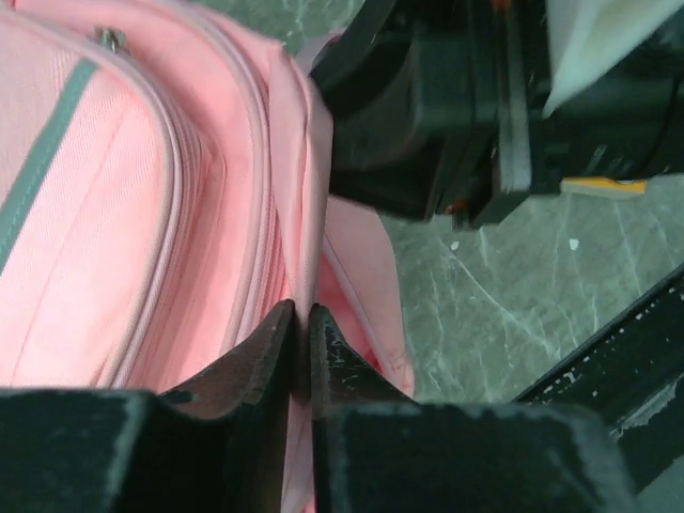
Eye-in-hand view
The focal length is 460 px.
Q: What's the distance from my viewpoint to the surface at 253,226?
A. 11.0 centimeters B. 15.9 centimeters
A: B.
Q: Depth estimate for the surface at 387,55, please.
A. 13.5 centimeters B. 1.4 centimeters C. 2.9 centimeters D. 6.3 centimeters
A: A.
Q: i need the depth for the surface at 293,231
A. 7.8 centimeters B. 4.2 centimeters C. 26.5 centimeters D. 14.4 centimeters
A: D.
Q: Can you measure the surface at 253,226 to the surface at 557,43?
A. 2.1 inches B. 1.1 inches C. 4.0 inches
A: C.
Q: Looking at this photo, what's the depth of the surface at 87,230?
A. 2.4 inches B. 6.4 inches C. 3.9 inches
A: B.
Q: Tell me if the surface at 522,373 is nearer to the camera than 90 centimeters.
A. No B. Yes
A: B.
